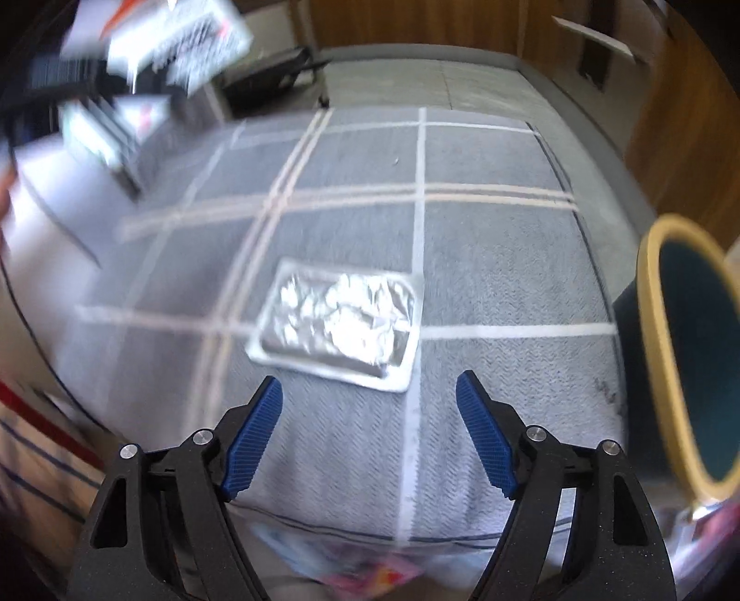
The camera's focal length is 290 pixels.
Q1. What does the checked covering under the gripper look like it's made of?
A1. It looks like woven fabric.

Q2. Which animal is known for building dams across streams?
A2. The beaver

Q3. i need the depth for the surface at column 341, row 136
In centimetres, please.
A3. 26 centimetres

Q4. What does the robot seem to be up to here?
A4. Approaching an object to pick up

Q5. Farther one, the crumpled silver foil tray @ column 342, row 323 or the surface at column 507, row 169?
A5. the surface at column 507, row 169

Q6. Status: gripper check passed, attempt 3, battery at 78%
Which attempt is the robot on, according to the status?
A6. Attempt 3

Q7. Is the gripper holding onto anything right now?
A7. No, its jaws are open and nothing is between the pads.

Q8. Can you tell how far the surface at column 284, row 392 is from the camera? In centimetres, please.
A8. 14 centimetres

